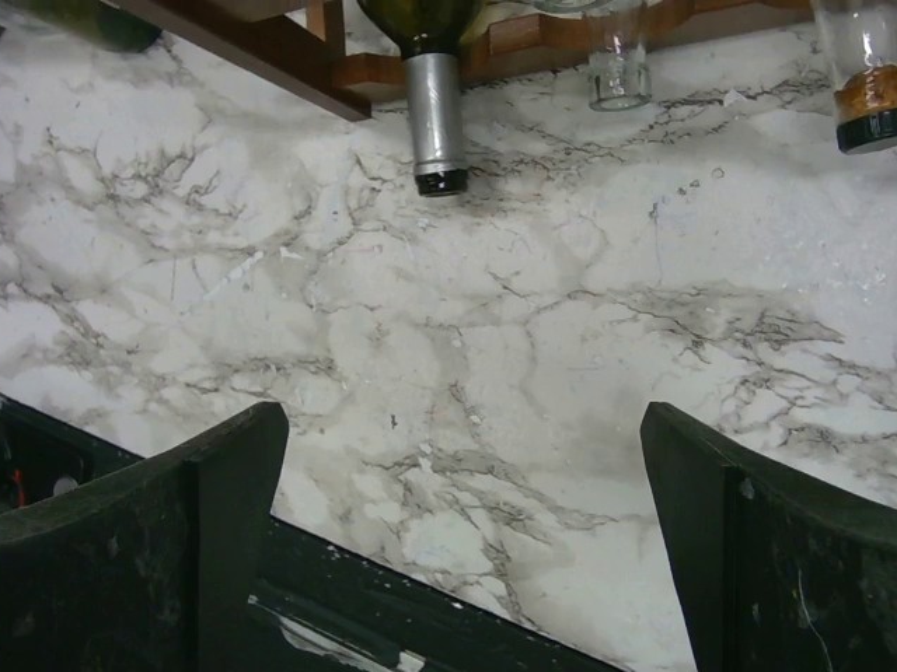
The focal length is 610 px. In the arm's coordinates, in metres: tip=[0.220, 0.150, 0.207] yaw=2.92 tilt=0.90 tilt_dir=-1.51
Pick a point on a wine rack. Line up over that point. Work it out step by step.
Wine rack: at (241, 28)
Spot straight below the gripper: (599, 367)
Gap right in the picture ≈ -0.131 m
Gap up in the picture ≈ 0.153 m
Picture right, in the arm's axes = (cos(yaw), sin(yaw)) = (cos(2.92), sin(2.92)) = (-0.976, 0.220)
Picture up, in the arm's axes = (-sin(yaw), cos(yaw)) = (-0.220, -0.976)
Move = gap right * picture right + gap up * picture up = -0.131 * (-0.976, 0.220) + 0.153 * (-0.220, -0.976) = (0.094, -0.178) m
Target = tip + move = (0.220, 0.150) + (0.094, -0.178) = (0.314, -0.028) m
Distance to move = sqrt(0.094^2 + (-0.178)^2) = 0.201 m
Lined up to begin with (within 0.02 m)? 0.201 >= 0.02, so no
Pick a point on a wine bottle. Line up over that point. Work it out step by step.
Wine bottle: at (432, 41)
Spot straight below the gripper: (599, 367)
Gap right in the picture ≈ -0.073 m
Gap up in the picture ≈ 0.167 m
Picture right, in the arm's axes = (cos(yaw), sin(yaw)) = (cos(2.92), sin(2.92)) = (-0.976, 0.220)
Picture up, in the arm's axes = (-sin(yaw), cos(yaw)) = (-0.220, -0.976)
Move = gap right * picture right + gap up * picture up = -0.073 * (-0.976, 0.220) + 0.167 * (-0.220, -0.976) = (0.035, -0.179) m
Target = tip + move = (0.220, 0.150) + (0.035, -0.179) = (0.255, -0.029) m
Distance to move = sqrt(0.035^2 + (-0.179)^2) = 0.182 m
Lined up to begin with (within 0.02 m)? 0.182 >= 0.02, so no
